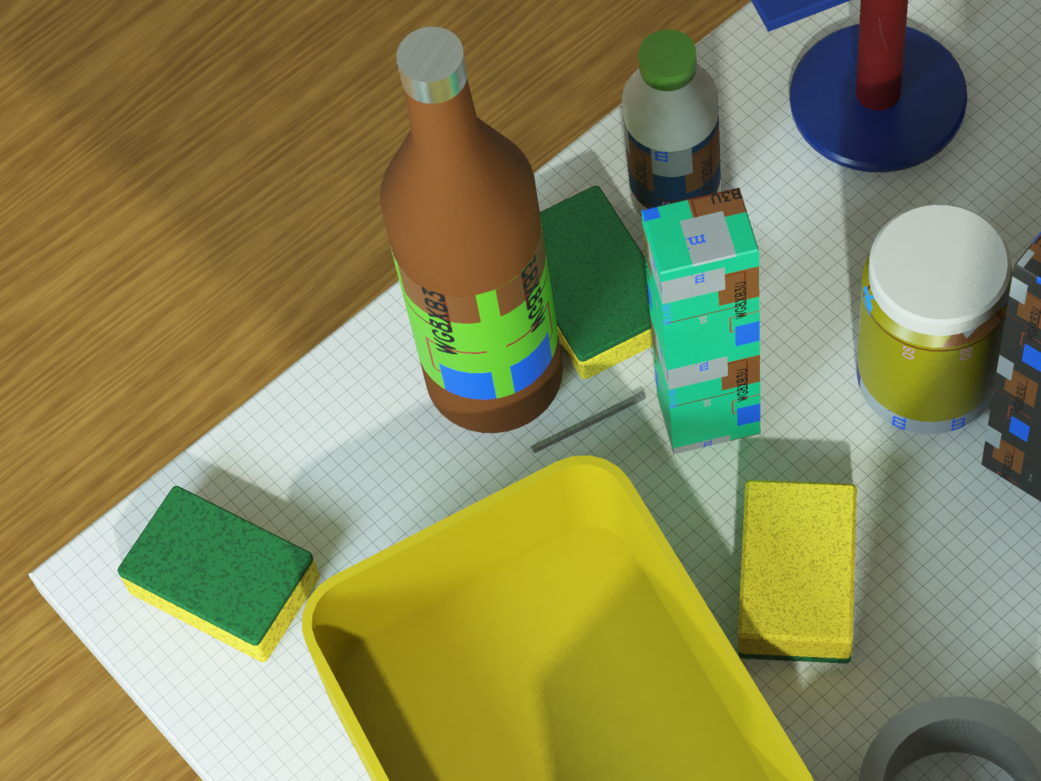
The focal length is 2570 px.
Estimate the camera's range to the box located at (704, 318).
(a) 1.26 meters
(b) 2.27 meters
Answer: (a)
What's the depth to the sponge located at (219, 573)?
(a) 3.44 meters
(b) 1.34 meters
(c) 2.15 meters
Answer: (b)
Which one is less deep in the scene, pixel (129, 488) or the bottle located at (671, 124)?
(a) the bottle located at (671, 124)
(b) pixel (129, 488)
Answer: (a)
